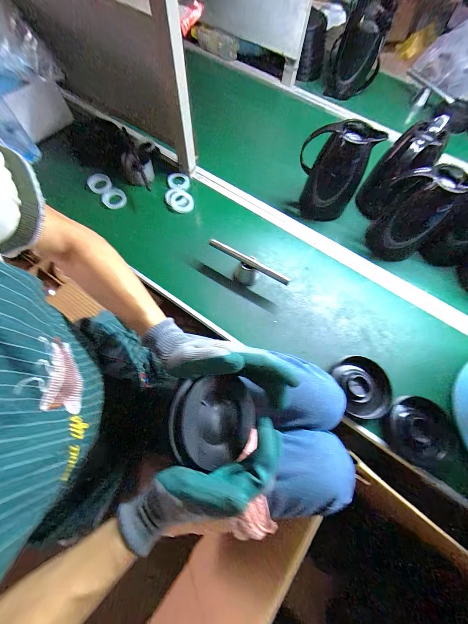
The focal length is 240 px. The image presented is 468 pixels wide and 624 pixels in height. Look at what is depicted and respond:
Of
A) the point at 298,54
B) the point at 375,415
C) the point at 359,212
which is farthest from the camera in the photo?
the point at 298,54

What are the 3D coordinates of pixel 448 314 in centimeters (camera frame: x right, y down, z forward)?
(50.2, 0.6, 56.9)

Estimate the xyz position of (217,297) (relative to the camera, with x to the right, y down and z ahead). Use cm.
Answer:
(-3.9, -3.4, 57.9)

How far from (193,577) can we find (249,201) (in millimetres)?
878

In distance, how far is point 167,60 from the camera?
17.62 inches

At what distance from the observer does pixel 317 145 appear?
1.837 feet

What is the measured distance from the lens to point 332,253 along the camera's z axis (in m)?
0.642

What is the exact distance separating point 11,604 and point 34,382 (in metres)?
0.197

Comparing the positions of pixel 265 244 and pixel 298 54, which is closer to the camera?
pixel 265 244

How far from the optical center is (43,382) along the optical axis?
0.241 metres

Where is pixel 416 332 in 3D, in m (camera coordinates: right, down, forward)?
(0.419, 0.047, 0.555)

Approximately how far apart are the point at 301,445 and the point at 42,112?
944 mm

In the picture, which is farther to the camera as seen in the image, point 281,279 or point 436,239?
point 436,239

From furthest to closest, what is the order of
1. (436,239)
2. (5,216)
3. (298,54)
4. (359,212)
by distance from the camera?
(298,54)
(359,212)
(436,239)
(5,216)

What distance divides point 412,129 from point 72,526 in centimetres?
95.8

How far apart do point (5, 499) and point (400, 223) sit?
804 mm

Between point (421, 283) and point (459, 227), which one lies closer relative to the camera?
point (459, 227)

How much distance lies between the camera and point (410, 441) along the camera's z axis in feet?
1.543

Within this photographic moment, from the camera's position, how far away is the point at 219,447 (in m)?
0.293

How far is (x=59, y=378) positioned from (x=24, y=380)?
4.3 centimetres

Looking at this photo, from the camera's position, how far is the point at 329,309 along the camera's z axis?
575mm

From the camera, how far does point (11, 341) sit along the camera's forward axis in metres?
0.202

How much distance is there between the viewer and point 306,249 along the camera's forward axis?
0.631 metres
